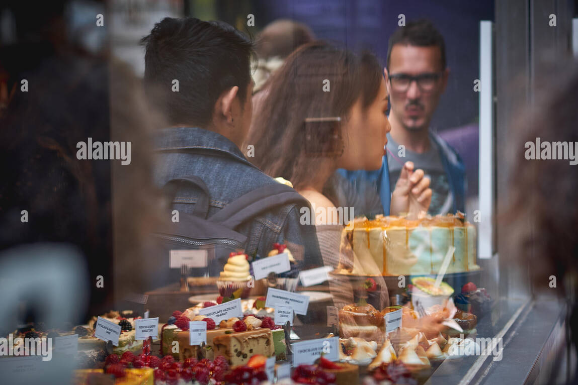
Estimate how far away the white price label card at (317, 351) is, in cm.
231.4
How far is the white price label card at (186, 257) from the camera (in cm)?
354.7
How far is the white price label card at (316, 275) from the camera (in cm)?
351.0
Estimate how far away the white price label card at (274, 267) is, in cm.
339.3
